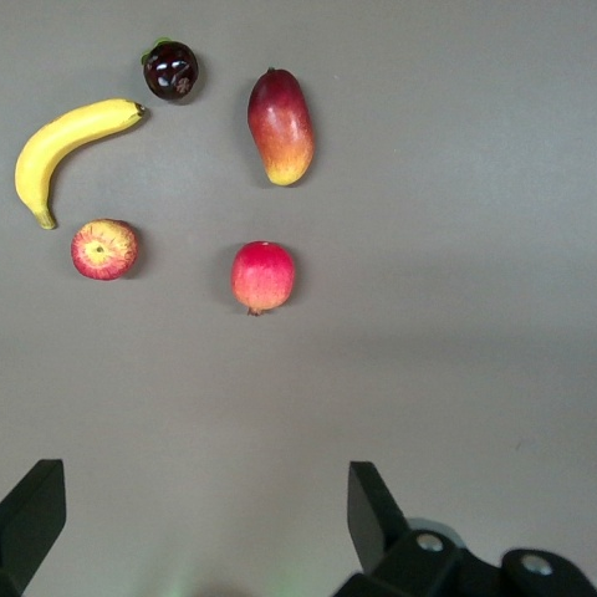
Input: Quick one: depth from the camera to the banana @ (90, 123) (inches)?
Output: 21.5 in
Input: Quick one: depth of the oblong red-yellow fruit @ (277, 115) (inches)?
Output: 20.0 in
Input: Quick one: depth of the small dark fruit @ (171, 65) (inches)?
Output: 20.4 in
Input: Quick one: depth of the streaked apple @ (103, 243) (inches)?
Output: 21.5 in
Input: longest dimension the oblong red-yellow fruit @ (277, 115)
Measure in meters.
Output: 0.117 m
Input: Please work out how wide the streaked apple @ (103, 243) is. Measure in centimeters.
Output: 7.4 cm
